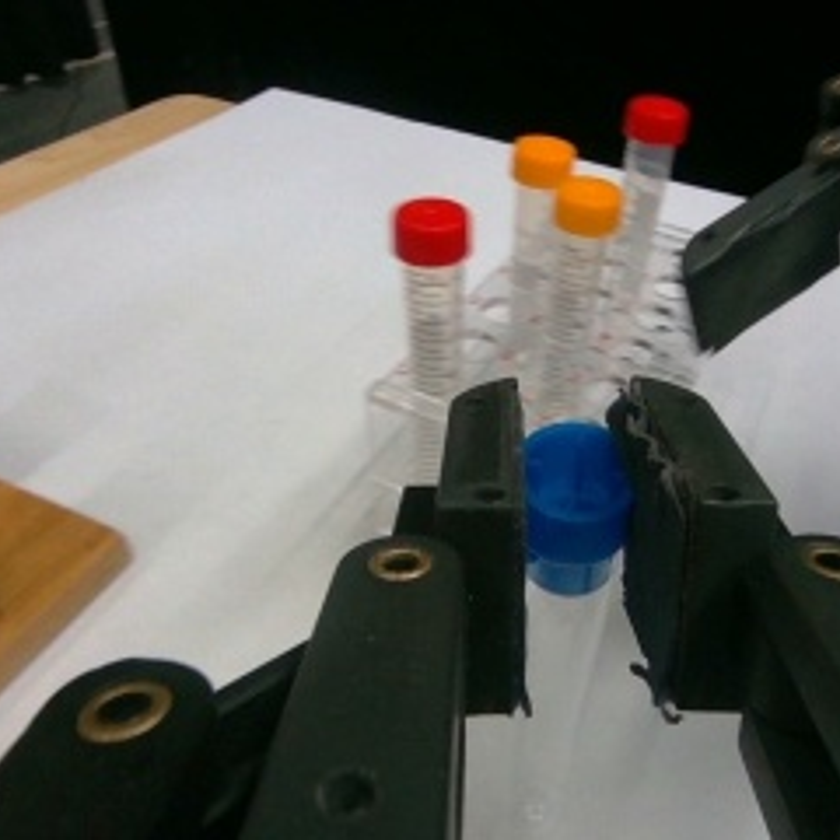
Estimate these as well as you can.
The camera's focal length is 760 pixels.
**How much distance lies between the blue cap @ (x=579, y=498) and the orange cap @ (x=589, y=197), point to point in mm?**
~158 mm.

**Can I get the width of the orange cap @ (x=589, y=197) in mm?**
~19 mm.

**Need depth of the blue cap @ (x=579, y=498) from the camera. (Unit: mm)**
~89 mm.

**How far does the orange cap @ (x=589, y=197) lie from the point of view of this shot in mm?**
~227 mm.

